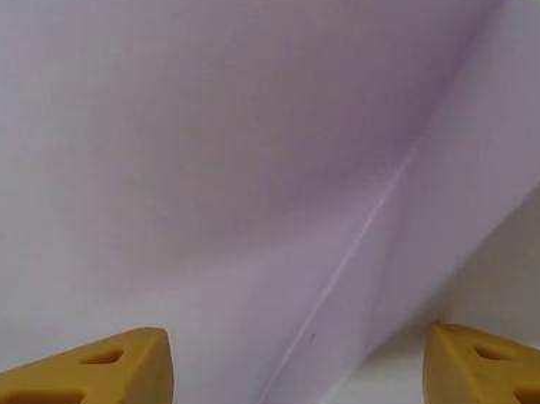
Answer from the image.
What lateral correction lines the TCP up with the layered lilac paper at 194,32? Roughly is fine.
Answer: left by 2 cm
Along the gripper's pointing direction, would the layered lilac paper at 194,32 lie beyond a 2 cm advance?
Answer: yep
